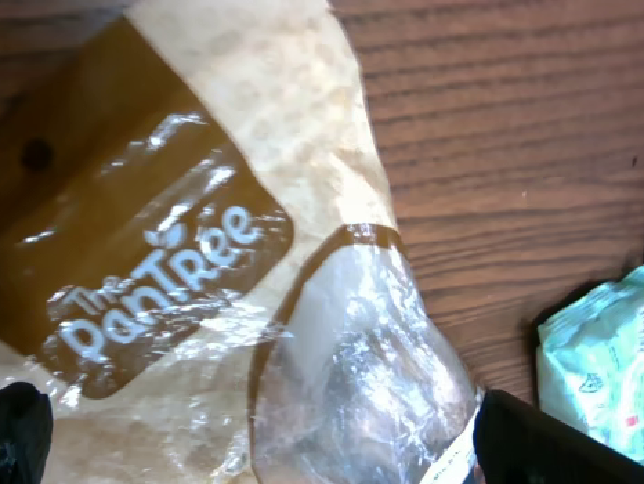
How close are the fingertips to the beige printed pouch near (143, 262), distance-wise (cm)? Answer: 4.7 cm
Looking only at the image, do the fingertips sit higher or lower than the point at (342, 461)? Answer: higher
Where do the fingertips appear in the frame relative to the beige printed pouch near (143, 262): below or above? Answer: below
